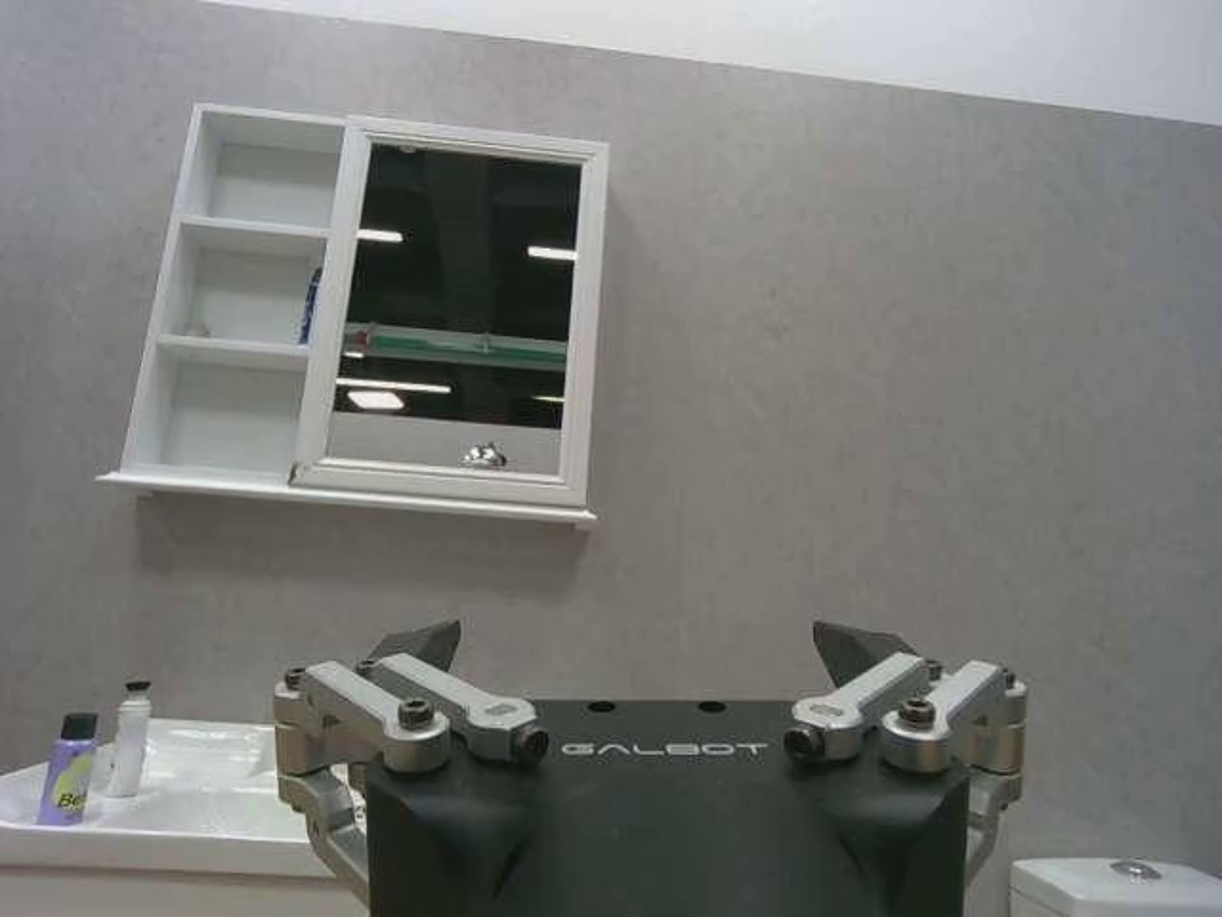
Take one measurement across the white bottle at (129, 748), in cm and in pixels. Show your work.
Physical size ≈ 15.3 cm
Opposite edges: (123, 795), (138, 681)
Size in the image = √((138 − 123)² + (795 − 681)²) = 115 px
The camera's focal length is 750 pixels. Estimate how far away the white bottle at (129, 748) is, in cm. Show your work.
Distance = focal length × physical size ÷ size in the image = 750 × 15.3 ÷ 115 = 99.8 cm
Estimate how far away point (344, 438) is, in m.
1.202
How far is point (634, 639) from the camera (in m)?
1.250
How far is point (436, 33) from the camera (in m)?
1.399
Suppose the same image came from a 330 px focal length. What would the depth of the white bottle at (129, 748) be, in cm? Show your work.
Distance = focal length × physical size ÷ size in the image = 330 × 15.3 ÷ 115 = 43.9 cm
